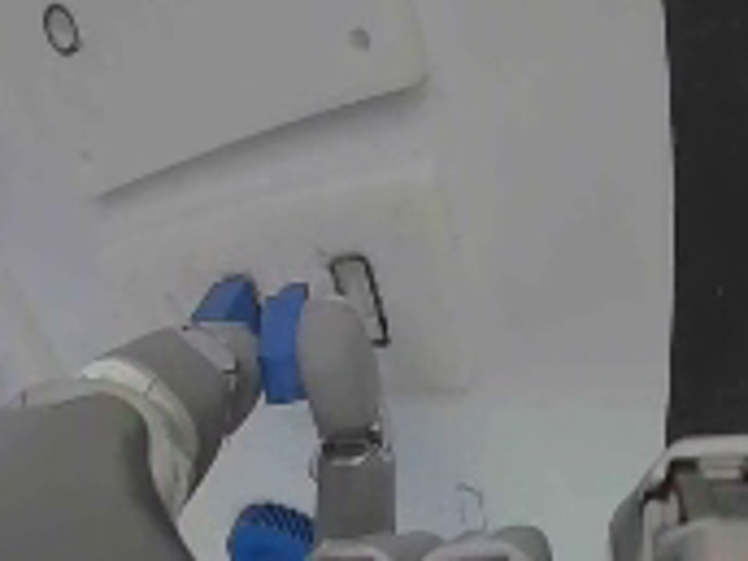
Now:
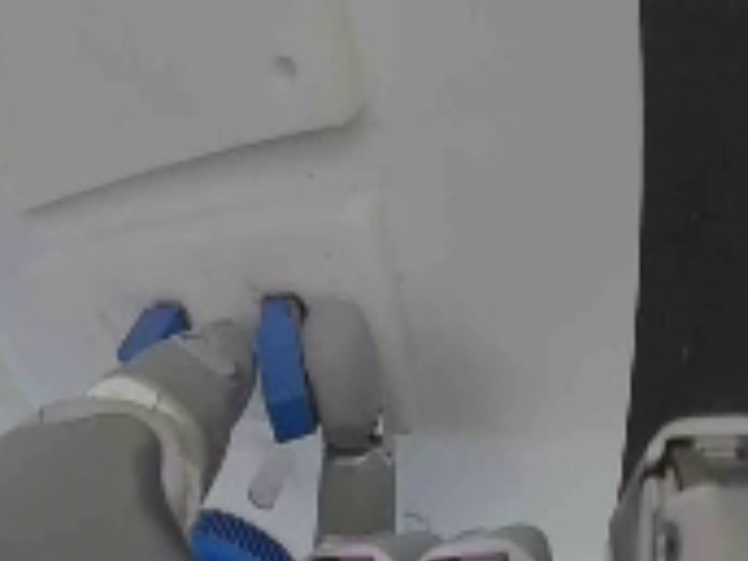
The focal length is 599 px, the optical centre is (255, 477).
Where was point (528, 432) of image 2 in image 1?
[576, 387]
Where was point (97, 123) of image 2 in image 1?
[180, 102]
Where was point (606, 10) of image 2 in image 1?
out of view
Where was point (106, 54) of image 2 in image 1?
[193, 36]
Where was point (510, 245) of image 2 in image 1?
[557, 200]
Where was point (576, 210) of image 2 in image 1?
[613, 163]
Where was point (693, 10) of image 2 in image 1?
out of view
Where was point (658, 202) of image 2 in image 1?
[684, 153]
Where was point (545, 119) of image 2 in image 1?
[583, 81]
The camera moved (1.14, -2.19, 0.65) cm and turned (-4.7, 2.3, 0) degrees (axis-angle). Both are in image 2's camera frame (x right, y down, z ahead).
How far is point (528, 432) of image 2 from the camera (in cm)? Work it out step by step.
In image 1: (576, 387)
Lens distortion: too large to triangulate
Estimated depth: about 13.7 cm
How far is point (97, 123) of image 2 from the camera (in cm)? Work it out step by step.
In image 1: (180, 102)
Lens distortion: too large to triangulate
Estimated depth: about 12.3 cm
